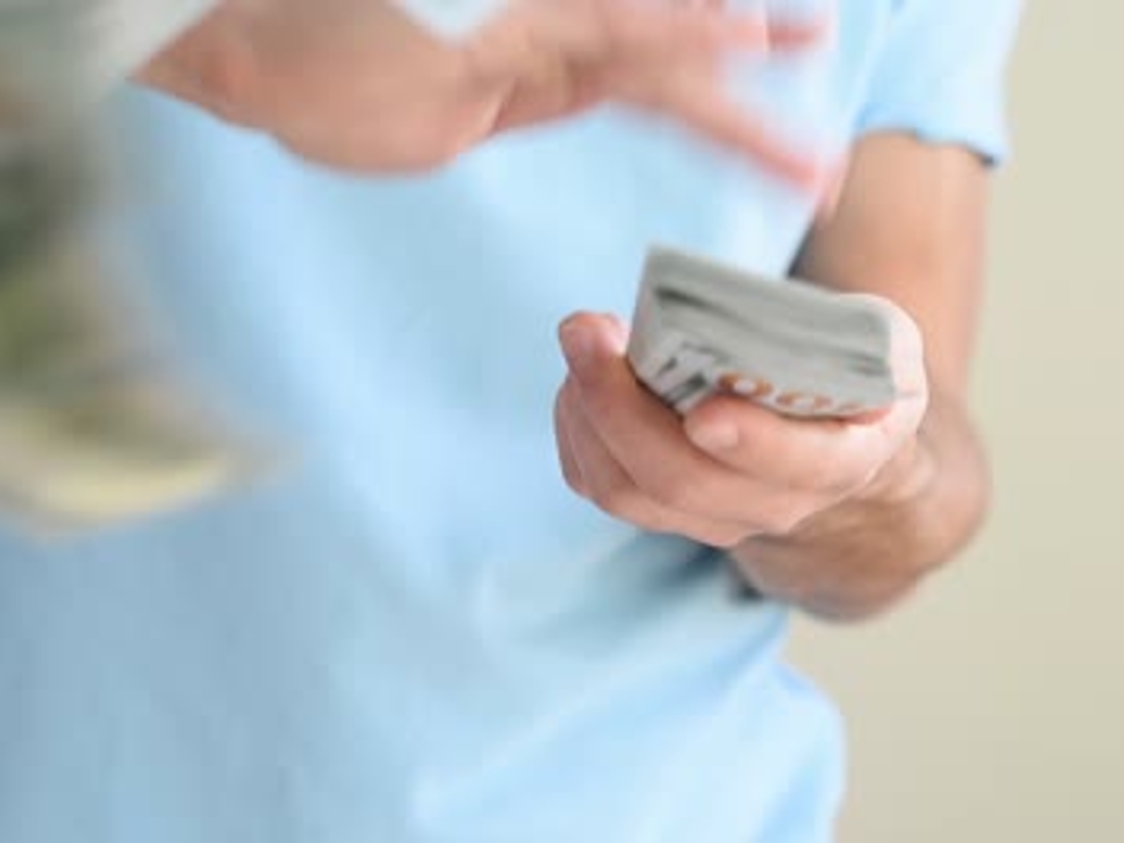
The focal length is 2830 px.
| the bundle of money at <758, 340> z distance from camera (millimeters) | 852 |
